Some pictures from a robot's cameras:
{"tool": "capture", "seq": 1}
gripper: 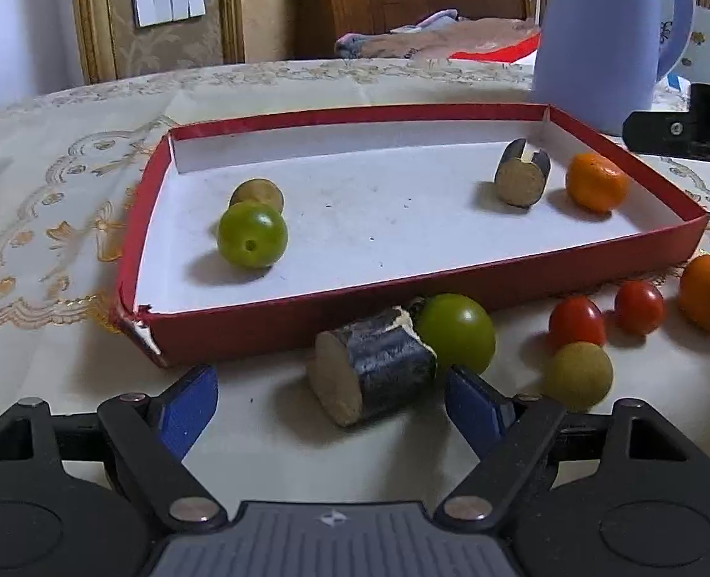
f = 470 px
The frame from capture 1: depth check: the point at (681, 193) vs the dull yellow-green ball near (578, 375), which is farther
The point at (681, 193)
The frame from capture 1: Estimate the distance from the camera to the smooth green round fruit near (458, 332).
164mm
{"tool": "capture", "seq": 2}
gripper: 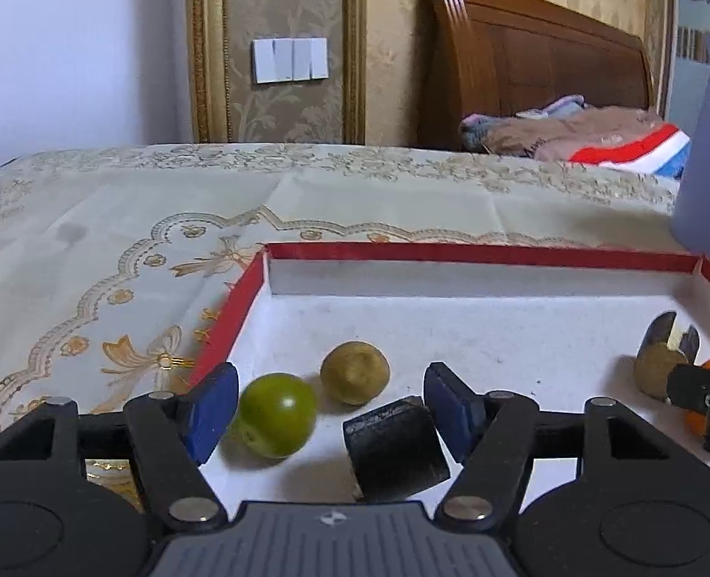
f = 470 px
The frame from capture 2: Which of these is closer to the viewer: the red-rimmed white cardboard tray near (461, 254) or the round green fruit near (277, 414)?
The round green fruit
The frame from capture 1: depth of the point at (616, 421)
82mm
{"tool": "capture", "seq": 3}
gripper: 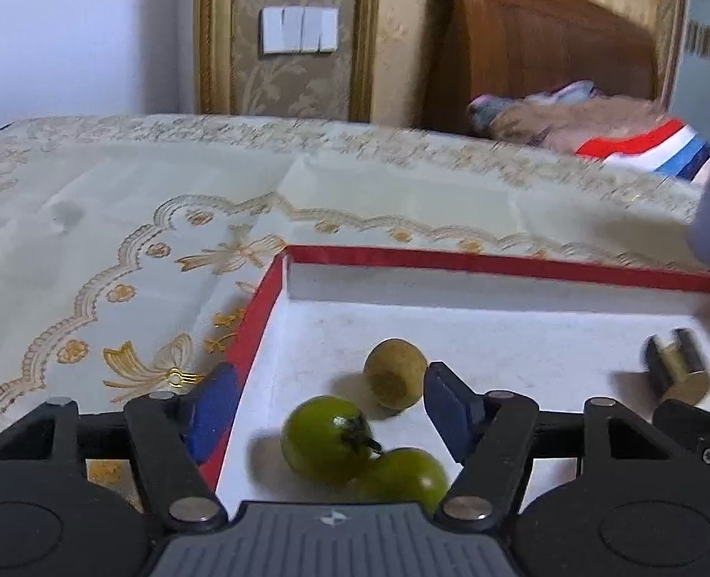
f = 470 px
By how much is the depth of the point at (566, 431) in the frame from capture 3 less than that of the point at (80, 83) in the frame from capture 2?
612mm
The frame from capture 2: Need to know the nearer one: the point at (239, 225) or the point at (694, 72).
The point at (239, 225)
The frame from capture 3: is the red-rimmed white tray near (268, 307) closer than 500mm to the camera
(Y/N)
Y
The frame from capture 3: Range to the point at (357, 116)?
1013mm
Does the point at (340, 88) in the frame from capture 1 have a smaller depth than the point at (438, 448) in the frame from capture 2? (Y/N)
N
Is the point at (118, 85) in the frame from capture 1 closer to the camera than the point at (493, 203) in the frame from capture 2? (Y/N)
N
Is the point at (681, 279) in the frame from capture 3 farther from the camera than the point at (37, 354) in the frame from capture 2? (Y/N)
Y
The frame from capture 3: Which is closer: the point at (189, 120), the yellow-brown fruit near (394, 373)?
The yellow-brown fruit near (394, 373)
